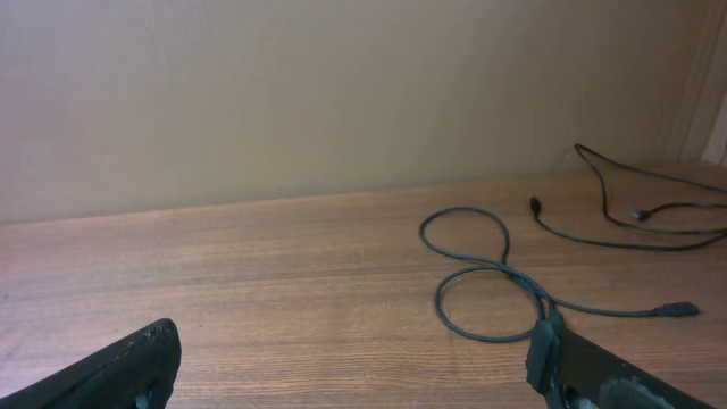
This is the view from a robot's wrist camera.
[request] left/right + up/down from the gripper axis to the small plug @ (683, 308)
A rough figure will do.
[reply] In the end effector's frame, pointing the fingers straight at the small plug @ (683, 308) calls for a shift of 0.29m to the right and 0.15m down.
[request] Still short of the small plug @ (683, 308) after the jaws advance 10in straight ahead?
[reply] no
